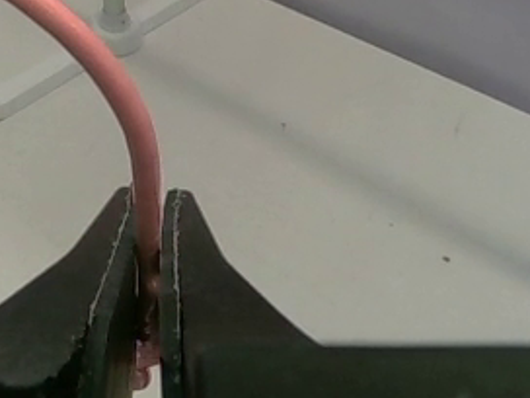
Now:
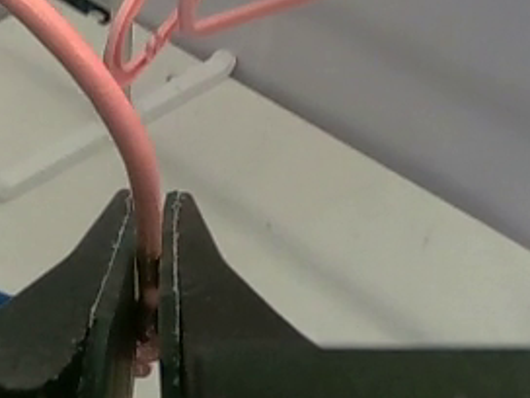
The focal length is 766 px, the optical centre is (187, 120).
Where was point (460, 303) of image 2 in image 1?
[499, 191]
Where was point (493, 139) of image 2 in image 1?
[524, 11]
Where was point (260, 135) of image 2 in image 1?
[267, 38]
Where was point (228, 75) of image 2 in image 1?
out of view
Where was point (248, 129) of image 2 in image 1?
[254, 33]
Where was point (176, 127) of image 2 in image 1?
[176, 36]
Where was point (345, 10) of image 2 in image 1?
out of view
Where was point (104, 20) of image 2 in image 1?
out of view
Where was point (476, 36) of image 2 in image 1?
out of view
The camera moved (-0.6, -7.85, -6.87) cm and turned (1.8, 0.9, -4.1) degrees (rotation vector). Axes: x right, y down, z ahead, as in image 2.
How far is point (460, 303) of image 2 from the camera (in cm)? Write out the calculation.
In image 1: (499, 191)
Lens distortion: small
Without the rotation = (499, 191) rotated by (-1.8, -0.9, 4.1) degrees = (480, 236)
Disparity in y = 236 - 303 = -67 px
Pixels from centre = 236 - 120 = 116 px
Depth = (focal length * move down - pixels from centre * move ahead) / disparity = (766 * (-7.85) - 116 * (-6.87)) / (-67) = (-6013.1 - (-796.92)) / (-67) = -5216.18 / (-67) = 77.9 cm
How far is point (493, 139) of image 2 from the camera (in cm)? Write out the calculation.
In image 1: (524, 11)
Lens distortion: small
Without the rotation = (524, 11) rotated by (-1.8, -0.9, 4.1) degrees = (515, 60)
Disparity in y = 60 - 139 = -79 px
Pixels from centre = 60 - 120 = -60 px
Depth = (focal length * move down - pixels from centre * move ahead) / disparity = (766 * (-7.85) - (-60) * (-6.87)) / (-79) = (-6013.1 - 412.2) / (-79) = -6425.3 / (-79) = 81.3 cm
